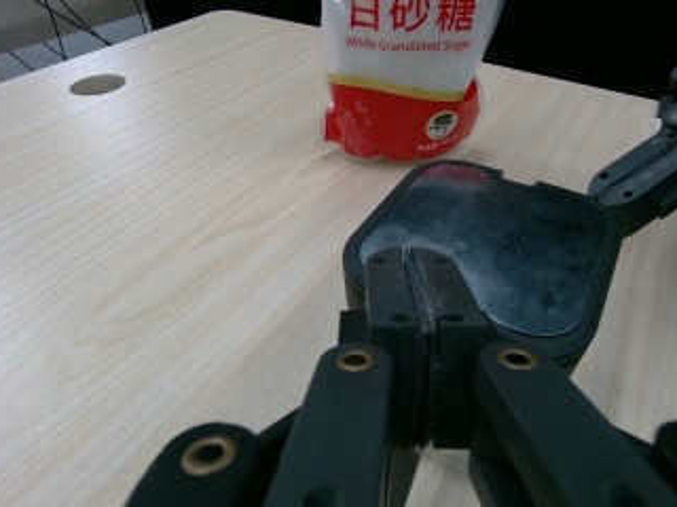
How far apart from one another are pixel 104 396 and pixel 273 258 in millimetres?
105

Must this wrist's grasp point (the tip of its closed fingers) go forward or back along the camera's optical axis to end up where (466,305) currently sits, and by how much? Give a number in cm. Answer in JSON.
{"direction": "back", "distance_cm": 3.1}

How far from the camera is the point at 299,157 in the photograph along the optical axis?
0.341 m

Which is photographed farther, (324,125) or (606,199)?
(324,125)

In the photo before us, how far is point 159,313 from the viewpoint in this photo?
237 mm

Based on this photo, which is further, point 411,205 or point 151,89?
point 151,89

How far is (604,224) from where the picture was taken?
13.4 cm

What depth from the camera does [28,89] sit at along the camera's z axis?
43.6 centimetres

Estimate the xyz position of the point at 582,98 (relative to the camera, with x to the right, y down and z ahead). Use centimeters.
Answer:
(22.4, -14.3, 40.4)

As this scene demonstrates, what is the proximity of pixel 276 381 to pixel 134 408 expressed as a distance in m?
0.060

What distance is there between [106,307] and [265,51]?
1.160 ft

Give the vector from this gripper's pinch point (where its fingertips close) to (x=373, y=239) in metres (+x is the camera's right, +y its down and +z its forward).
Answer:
(-0.007, -0.011, 0.019)

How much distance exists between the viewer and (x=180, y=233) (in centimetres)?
28.2

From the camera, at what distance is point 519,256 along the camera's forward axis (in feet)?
0.383

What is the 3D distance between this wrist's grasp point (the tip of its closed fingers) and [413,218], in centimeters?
3.1

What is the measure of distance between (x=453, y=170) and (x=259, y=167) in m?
0.198

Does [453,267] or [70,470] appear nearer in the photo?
[453,267]

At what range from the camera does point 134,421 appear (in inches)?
7.74

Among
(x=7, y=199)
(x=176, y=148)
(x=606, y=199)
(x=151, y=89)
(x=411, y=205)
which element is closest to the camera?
(x=411, y=205)

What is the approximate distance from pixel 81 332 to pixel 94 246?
0.212 feet

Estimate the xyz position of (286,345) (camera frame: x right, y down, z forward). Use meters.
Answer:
(-0.024, 0.044, 0.221)

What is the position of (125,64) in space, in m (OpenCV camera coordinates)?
(-0.212, -0.190, 0.474)

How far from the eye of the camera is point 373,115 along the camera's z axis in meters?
0.297

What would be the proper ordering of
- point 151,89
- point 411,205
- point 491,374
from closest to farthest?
point 491,374 < point 411,205 < point 151,89

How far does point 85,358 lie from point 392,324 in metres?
0.193

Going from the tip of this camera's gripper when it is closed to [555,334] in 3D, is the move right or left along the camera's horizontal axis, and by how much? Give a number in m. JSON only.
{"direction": "right", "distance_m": 0.027}

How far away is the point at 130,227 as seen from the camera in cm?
28.8
